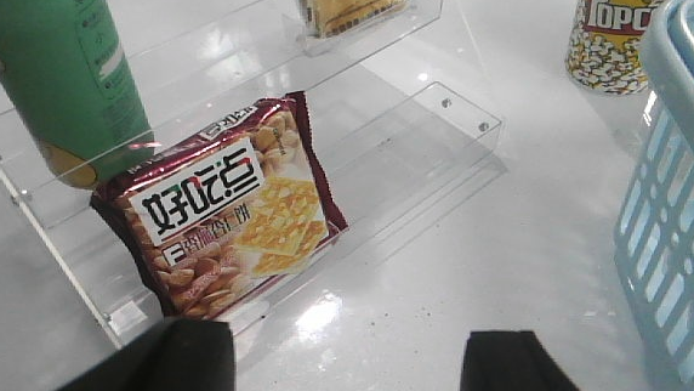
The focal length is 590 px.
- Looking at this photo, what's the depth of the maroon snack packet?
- 37.3cm
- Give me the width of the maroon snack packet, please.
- 13.7cm
